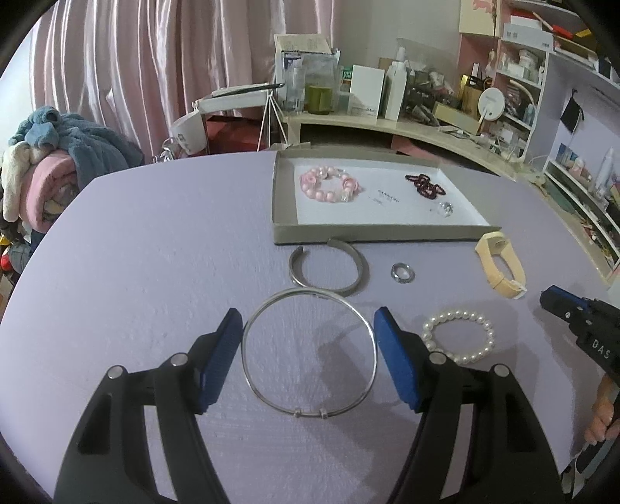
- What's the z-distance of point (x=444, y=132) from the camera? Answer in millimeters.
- Approximately 741 millimeters.
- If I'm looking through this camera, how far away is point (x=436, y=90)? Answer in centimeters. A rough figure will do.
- Approximately 80 centimeters.
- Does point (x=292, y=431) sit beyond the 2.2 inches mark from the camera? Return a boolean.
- True
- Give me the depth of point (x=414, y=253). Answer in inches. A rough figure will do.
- Approximately 10 inches.
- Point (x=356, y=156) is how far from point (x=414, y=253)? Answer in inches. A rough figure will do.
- Approximately 8 inches.
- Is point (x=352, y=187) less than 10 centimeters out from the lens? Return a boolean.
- False
